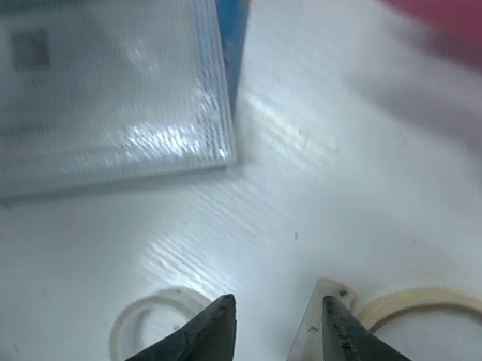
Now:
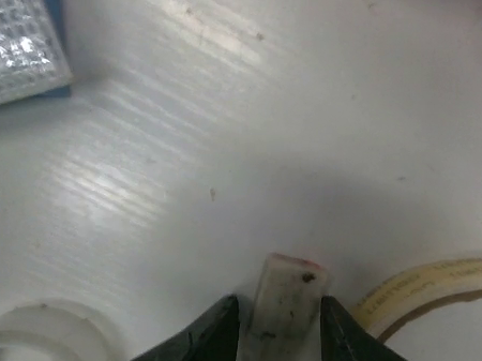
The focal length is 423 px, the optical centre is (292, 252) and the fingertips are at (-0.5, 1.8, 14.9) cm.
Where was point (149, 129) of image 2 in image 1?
[264, 193]
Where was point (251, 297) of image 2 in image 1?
[306, 303]
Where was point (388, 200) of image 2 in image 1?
[401, 251]
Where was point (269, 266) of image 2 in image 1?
[319, 284]
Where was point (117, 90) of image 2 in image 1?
[251, 169]
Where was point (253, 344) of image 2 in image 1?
[303, 334]
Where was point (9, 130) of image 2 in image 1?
[187, 184]
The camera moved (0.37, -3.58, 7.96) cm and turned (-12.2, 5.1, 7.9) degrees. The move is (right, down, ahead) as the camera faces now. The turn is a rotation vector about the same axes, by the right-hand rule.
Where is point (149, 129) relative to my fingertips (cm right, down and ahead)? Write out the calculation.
In image 1: (264, 193)
Lens distortion: small
With the camera's turn undone = (264, 193) rotated by (12.2, -5.1, -7.9) degrees = (208, 103)
Parallax in x = 208 - 149 = 59 px
Pixels from centre = 208 - 292 = -84 px
Depth = (focal length · move right - pixels from centre · move ahead) / parallax = (423 · 0.37 - (-84) · 7.96) / 59 = (156.51 - (-668.64)) / 59 = 825.15 / 59 = 14.0 cm
Right of the camera = (x - centre x) · depth / focal length = (149 - 292) · 14.0 / 423 = -4.7 cm
Down from the camera = (y - centre y) · depth / focal length = (129 - 252) · 14.0 / 423 = -4.1 cm
Offset = (right, down, depth) - fingertips = (-4.7, -4.1, 14.0) - (-0.5, 1.8, 14.9) = (-4.2, -5.9, -0.9) cm
Between the fingers? no
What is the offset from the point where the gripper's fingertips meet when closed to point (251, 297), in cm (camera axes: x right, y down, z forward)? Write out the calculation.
In image 1: (306, 303)
Lens distortion: small
With the camera's turn undone = (306, 303) rotated by (12.2, -5.1, -7.9) degrees = (269, 213)
Parallax in y = 213 - 297 = -84 px
Pixels from centre = 213 - 252 = -39 px
Depth = (focal length · move down - pixels from centre · move ahead) / parallax = (423 · (-3.58) - (-39) · 7.96) / (-84) = (-1514.34 - (-310.44)) / (-84) = -1203.9 / (-84) = 14.3 cm
Right of the camera = (x - centre x) · depth / focal length = (251 - 292) · 14.3 / 423 = -1.4 cm
Down from the camera = (y - centre y) · depth / focal length = (297 - 252) · 14.3 / 423 = 1.5 cm
Offset = (right, down, depth) - fingertips = (-1.4, 1.5, 14.3) - (-0.5, 1.8, 14.9) = (-0.9, -0.3, -0.6) cm
Between the fingers? yes
